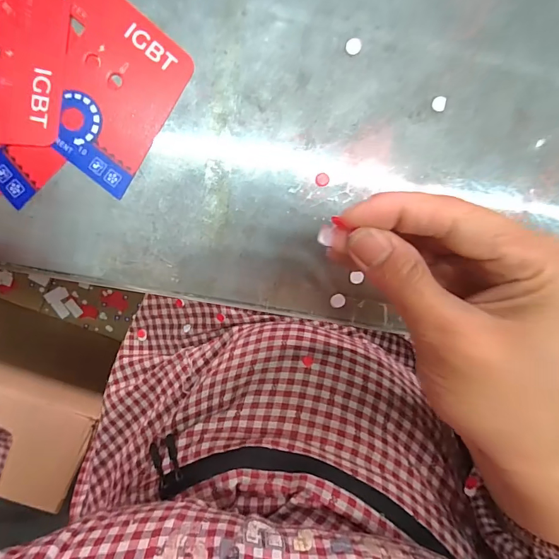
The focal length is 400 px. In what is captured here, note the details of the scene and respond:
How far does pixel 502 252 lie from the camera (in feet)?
0.493

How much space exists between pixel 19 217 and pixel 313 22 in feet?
0.648

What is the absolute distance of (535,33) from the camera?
0.759ft

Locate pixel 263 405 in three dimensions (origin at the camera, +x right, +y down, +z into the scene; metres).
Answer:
(-0.012, 0.092, 0.293)

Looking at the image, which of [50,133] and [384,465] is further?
[384,465]

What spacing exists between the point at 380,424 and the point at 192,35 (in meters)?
0.282

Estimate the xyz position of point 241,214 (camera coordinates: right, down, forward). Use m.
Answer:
(-0.022, -0.038, 0.231)

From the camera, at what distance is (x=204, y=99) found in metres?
0.219

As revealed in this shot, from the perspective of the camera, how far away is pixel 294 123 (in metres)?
0.225

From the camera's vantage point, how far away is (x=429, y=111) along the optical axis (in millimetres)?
232

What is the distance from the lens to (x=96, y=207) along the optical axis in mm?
221

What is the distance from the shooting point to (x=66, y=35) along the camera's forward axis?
0.205 m

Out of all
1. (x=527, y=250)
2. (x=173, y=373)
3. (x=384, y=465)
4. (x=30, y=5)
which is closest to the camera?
(x=527, y=250)

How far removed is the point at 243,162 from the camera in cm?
22.6

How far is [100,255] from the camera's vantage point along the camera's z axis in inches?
8.90

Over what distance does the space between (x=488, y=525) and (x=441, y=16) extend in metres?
0.293

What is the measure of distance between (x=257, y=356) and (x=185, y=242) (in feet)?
0.406

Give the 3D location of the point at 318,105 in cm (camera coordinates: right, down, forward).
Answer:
(2.2, -10.0, 22.5)

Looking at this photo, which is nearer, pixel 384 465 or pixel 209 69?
pixel 209 69

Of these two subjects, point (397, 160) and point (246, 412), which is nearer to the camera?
point (397, 160)

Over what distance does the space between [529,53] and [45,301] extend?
104.3cm

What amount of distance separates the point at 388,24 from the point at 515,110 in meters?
0.091

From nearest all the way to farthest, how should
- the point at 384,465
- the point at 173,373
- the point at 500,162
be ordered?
the point at 500,162 → the point at 384,465 → the point at 173,373
